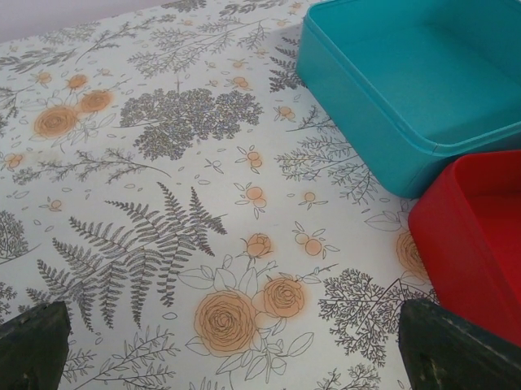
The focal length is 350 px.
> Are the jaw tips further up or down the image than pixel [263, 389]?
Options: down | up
up
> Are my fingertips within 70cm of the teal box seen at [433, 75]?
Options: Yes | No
Yes
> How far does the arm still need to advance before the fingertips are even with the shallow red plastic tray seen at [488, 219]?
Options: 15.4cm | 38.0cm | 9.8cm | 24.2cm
15.4cm
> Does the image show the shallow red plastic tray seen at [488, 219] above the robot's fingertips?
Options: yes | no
yes
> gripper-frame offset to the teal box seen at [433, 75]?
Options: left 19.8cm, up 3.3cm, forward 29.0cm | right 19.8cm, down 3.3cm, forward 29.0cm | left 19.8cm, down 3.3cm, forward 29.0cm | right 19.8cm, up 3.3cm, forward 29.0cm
right 19.8cm, up 3.3cm, forward 29.0cm
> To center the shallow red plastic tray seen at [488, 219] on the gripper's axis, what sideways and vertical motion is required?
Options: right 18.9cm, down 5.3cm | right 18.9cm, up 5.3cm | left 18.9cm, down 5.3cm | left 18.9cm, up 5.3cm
right 18.9cm, down 5.3cm
